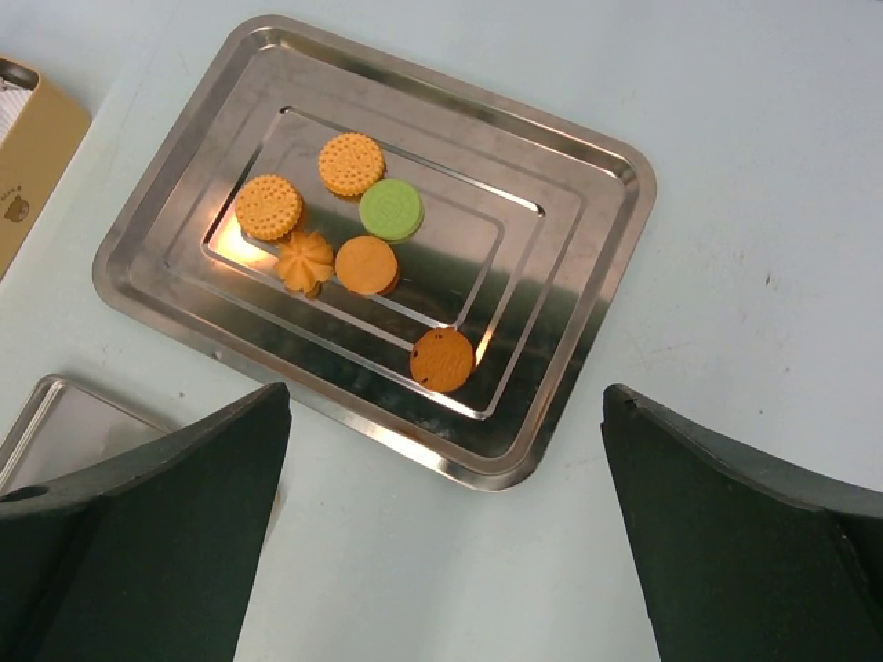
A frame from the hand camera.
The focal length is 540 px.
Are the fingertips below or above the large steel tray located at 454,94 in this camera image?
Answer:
In the camera image, the fingertips are below the large steel tray located at 454,94.
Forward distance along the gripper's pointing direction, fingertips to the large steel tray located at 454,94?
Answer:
Roughly 31 centimeters ahead of the tips.
